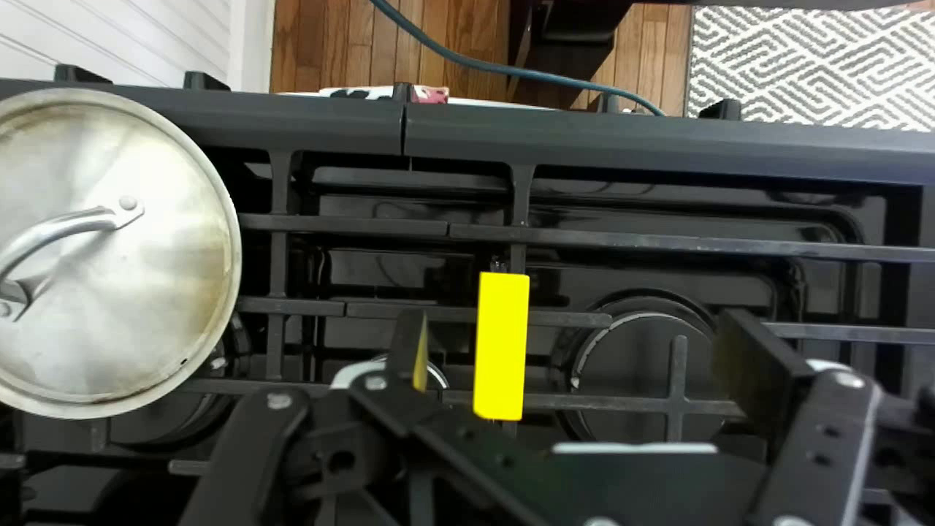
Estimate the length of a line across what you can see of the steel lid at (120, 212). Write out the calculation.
Physical size ≈ 18.4 cm
Edges: (120, 97), (120, 413)
Size in pixels = 413 − 97 = 316 px
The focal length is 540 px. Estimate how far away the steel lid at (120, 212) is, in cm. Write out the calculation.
Distance from the camera = focal length × physical size / size in pixels = 540 × 18.4 / 316 = 31.4 cm
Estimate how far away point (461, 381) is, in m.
0.349
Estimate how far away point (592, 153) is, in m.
0.327
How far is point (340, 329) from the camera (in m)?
0.348
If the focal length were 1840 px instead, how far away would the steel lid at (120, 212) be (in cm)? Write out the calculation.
Distance from the camera = focal length × physical size / size in pixels = 1840 × 18.4 / 316 = 107.1 cm
